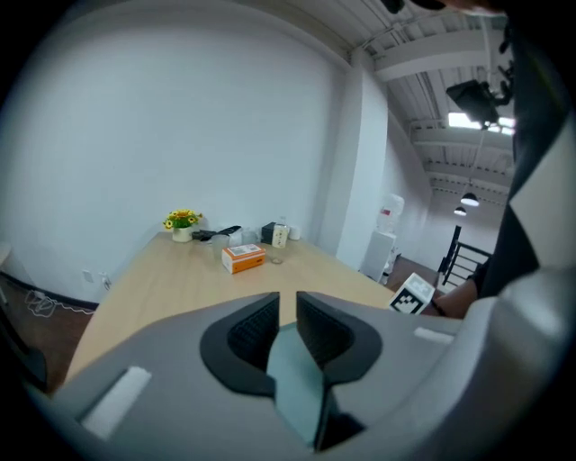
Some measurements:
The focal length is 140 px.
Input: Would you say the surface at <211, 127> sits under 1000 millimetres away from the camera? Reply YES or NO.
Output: YES
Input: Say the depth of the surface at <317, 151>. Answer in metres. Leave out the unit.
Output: 1.069
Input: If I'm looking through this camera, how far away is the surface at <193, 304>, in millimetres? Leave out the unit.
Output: 295
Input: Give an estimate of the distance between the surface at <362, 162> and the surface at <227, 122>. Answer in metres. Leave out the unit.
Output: 1.100
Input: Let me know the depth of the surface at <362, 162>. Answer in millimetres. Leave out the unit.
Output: 1046
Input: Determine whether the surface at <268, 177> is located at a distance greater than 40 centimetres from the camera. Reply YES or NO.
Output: YES
